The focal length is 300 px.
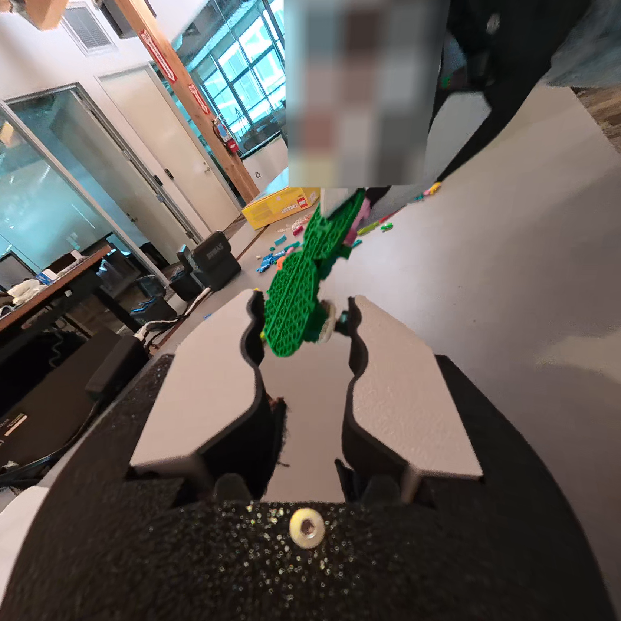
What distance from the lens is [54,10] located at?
10.650 ft

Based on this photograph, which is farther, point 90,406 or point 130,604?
point 90,406

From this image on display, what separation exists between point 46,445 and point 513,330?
61.1 cm

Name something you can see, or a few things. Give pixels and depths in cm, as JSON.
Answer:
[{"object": "yellow box", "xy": [279, 207], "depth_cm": 72.2}]

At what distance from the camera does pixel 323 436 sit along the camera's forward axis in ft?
0.682

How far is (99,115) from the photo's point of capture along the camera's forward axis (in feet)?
12.573

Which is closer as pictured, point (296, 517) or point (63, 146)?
point (296, 517)

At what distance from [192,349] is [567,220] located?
0.310m

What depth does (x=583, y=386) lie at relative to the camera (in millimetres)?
156

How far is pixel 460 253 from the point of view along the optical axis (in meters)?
0.290

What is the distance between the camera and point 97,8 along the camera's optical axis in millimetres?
3899

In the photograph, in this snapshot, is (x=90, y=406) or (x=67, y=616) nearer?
(x=67, y=616)

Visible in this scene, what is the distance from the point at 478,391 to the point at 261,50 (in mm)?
6526

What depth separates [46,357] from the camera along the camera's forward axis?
1.394m

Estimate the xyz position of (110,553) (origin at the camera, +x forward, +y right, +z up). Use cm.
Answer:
(4.4, -3.1, -3.8)

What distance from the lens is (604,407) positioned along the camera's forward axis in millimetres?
145

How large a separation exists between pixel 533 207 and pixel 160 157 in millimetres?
5188

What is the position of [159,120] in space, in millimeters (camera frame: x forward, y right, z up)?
(4462, -2233, 2778)
